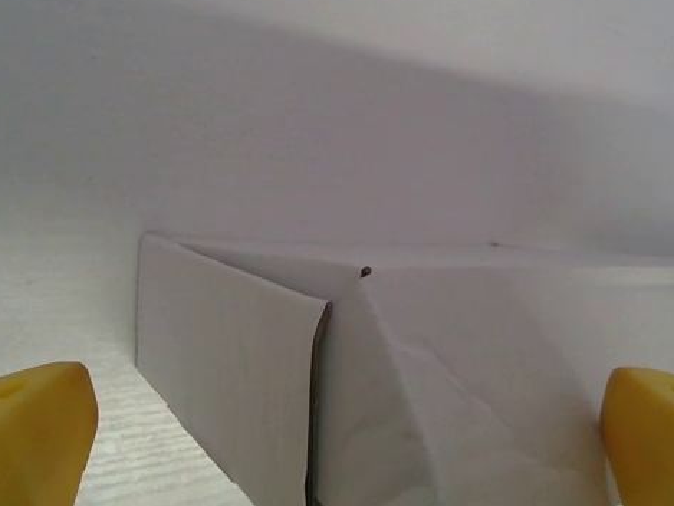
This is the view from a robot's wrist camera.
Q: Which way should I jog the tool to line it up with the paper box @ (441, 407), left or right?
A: right
